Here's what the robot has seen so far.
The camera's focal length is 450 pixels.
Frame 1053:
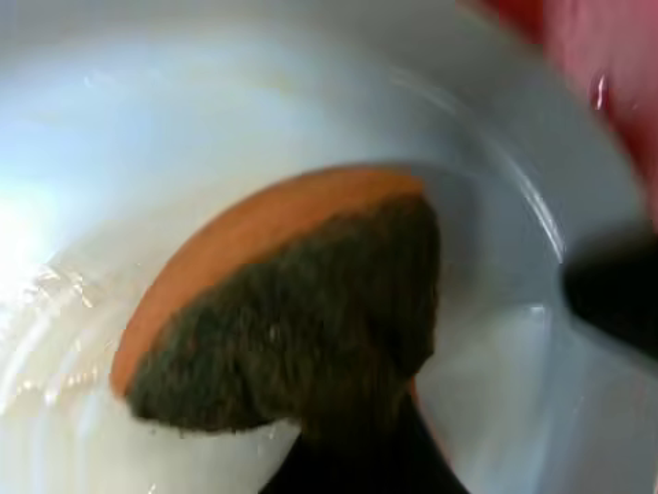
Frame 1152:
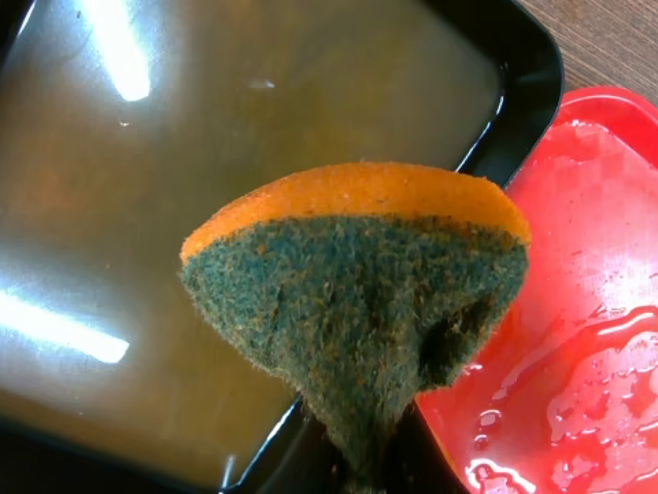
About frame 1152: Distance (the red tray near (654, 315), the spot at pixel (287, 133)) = 227 mm
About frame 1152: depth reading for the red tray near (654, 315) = 238 mm
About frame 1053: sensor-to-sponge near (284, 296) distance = 82 mm
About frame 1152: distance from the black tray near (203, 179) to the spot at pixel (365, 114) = 74 mm
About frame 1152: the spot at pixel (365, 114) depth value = 192 mm
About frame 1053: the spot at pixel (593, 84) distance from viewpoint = 100 mm
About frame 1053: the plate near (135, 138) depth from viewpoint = 80 mm
